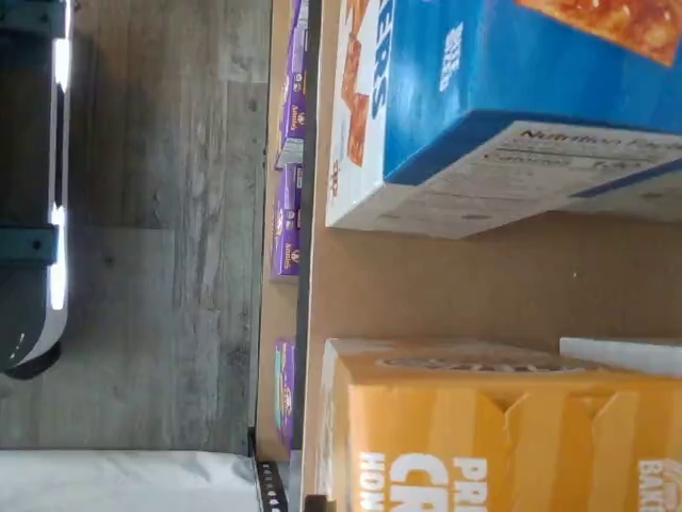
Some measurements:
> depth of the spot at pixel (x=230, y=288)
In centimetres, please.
103.9 centimetres.
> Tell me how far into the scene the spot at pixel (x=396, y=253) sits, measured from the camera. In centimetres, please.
34.0 centimetres.
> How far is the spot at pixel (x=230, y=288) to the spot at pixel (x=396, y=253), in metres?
0.734 metres.
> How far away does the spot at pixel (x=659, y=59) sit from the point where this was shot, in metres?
0.127 metres.
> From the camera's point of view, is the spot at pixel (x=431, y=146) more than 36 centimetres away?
Nope.
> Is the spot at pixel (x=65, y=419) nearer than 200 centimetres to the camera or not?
Yep.
